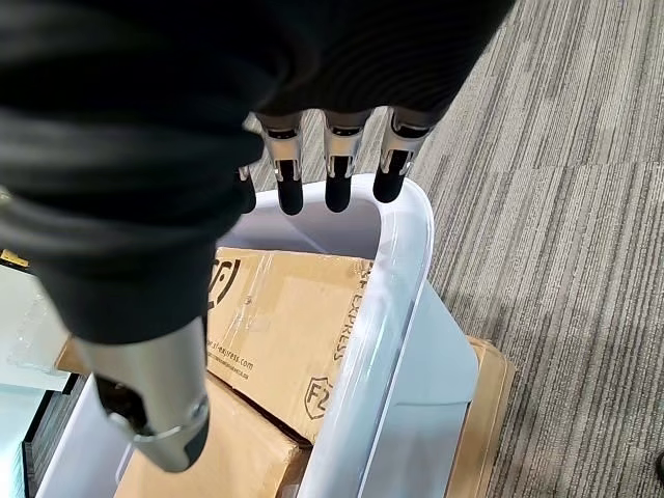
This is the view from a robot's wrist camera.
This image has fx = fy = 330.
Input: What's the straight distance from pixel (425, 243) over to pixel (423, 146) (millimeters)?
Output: 695 millimeters
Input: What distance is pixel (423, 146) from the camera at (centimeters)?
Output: 78.5 centimeters
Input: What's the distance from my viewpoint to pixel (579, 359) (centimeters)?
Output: 46.0 centimeters
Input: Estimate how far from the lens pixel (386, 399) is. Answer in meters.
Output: 0.161 meters
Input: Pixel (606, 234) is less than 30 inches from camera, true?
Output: yes
